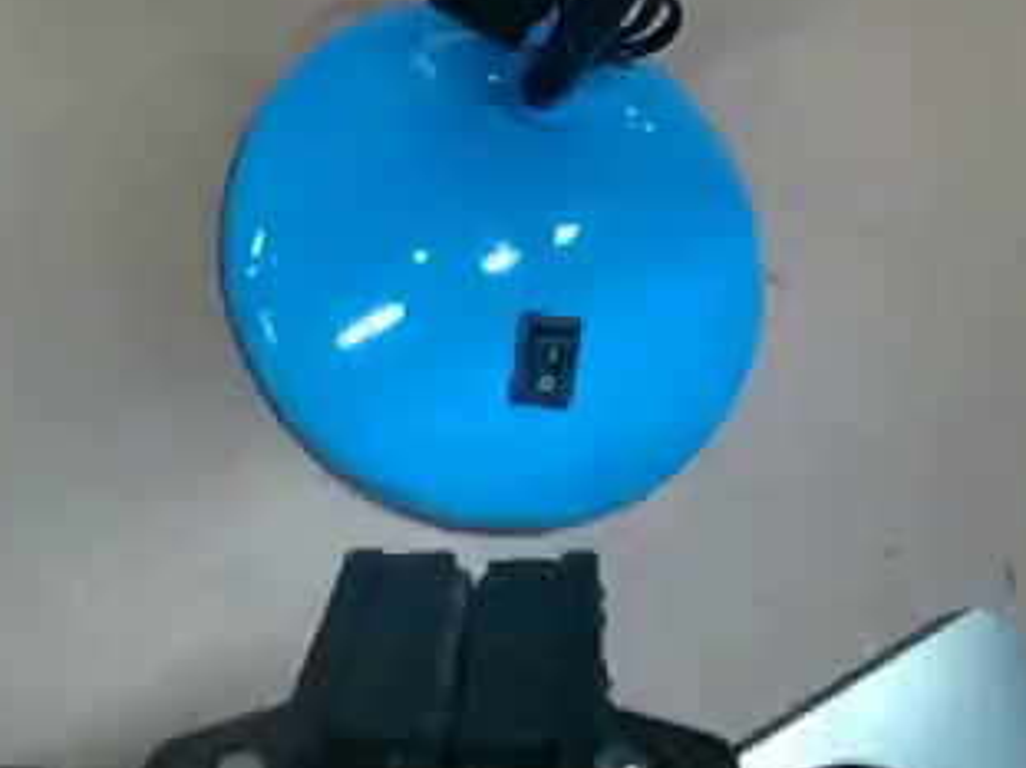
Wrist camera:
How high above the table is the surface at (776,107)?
0 cm
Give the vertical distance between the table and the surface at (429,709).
18 cm
